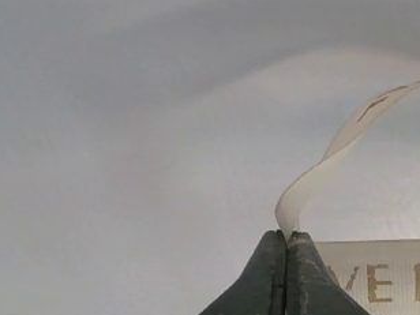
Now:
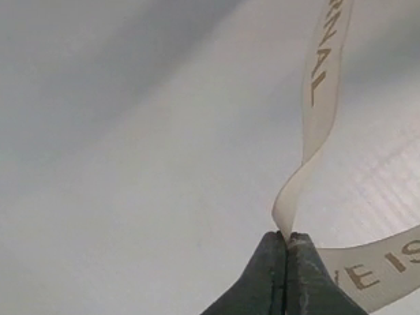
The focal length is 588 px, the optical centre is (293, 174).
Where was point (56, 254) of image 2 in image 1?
hidden
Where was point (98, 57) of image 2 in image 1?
[408, 143]
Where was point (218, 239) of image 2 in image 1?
out of view
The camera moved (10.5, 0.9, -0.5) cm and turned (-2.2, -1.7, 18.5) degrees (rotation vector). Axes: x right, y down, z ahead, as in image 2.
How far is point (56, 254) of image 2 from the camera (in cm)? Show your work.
In image 1: hidden, so can't triangulate
Depth ≈ 22.5 cm
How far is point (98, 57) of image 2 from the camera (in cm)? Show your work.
In image 1: (408, 143)
Lens distortion: small
Corrected for the turn = (408, 143) rotated by (2.2, 1.7, -18.5) degrees = (407, 82)
Parallax in x = 407 - 98 = 309 px
Pixels from centre = 407 - 293 = 114 px
Depth = (focal length · move right - pixels from centre · move ahead) / parallax = (588 · 10.5 - 114 · (-0.5)) / 309 = (6174 - (-57)) / 309 = 6231 / 309 = 20.2 cm
